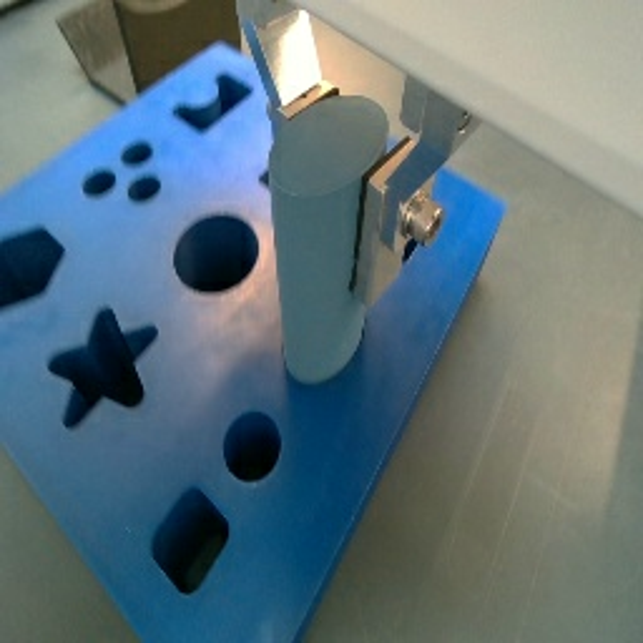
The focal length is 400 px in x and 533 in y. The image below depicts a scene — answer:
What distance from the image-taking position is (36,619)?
6.66 inches

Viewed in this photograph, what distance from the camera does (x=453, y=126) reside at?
0.095 metres

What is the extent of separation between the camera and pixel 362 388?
0.558 feet

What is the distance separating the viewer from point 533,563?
186 millimetres

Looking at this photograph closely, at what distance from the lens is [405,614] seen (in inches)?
6.90

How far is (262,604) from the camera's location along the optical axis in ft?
0.433

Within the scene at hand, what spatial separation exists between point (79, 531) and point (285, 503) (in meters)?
0.074

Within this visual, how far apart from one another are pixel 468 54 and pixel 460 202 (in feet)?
0.559

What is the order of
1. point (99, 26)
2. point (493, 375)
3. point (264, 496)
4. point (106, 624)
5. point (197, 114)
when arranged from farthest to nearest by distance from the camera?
1. point (99, 26)
2. point (197, 114)
3. point (493, 375)
4. point (106, 624)
5. point (264, 496)

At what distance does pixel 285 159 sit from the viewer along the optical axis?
116 millimetres

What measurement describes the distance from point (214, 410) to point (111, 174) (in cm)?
13.7

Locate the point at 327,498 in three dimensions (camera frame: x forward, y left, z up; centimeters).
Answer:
(14.9, -0.5, -4.9)

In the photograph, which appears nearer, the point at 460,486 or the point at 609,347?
the point at 460,486

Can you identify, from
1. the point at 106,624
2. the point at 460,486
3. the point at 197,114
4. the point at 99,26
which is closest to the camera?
the point at 106,624

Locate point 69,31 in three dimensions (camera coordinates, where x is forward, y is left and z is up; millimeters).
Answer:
(337, 212, 190)

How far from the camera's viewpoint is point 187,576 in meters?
0.177

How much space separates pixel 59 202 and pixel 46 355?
0.078 metres

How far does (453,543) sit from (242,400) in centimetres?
11.5

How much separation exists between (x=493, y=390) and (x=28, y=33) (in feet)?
1.612

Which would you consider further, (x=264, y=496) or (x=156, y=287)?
(x=156, y=287)

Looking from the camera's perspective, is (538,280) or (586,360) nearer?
(586,360)

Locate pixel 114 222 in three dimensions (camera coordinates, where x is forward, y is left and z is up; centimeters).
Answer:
(21.0, 10.7, 4.1)

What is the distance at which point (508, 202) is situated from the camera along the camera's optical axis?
0.302 metres
